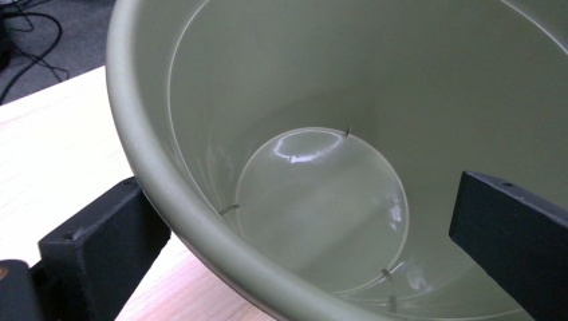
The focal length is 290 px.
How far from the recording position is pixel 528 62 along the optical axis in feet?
0.489

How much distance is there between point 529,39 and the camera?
0.486ft

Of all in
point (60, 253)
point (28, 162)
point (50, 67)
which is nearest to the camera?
point (60, 253)

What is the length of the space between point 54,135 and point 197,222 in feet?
1.032

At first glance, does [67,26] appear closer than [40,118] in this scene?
No

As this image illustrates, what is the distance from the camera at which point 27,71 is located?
44.41 inches

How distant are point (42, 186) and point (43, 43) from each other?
51.91 inches

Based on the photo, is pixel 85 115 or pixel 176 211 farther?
pixel 85 115

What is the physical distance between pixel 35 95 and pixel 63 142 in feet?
0.245

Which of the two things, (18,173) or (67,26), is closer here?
(18,173)

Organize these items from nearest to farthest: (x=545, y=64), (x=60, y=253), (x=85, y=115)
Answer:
(x=60, y=253) → (x=545, y=64) → (x=85, y=115)

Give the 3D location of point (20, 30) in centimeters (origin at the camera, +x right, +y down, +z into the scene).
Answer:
(-111.5, -55.4, 122.9)

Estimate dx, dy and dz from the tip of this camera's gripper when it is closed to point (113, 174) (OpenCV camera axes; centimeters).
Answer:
(-17.3, 0.7, 16.4)

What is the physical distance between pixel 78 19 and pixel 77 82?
1.302 m

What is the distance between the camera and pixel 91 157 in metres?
0.284

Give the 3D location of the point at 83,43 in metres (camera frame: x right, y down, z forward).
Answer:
(-0.848, -0.498, 1.226)

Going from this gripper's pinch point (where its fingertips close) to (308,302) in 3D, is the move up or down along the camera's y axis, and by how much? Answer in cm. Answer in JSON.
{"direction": "down", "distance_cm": 2.1}

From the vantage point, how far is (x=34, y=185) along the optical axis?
26.7 cm

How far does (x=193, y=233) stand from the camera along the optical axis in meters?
0.063

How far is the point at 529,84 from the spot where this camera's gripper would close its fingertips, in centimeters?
13.0

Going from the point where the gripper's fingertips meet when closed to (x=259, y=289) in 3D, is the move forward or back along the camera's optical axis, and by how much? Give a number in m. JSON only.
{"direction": "back", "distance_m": 0.055}

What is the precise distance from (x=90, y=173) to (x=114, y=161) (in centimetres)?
2.3

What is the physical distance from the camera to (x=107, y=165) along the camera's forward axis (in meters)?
0.281

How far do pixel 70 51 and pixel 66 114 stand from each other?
1186 mm

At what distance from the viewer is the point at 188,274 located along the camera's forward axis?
0.240 m

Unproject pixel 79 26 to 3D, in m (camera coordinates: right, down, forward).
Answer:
(-0.898, -0.594, 1.272)

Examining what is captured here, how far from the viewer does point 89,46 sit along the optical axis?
1219mm
